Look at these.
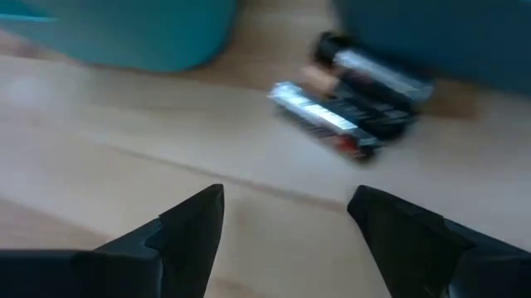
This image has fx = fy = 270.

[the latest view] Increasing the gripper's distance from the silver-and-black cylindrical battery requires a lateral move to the left.
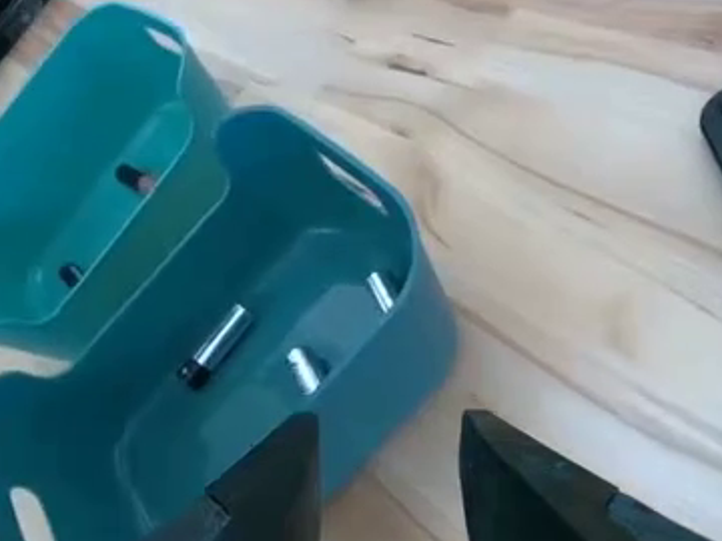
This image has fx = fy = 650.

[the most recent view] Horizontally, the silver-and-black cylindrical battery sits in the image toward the left.
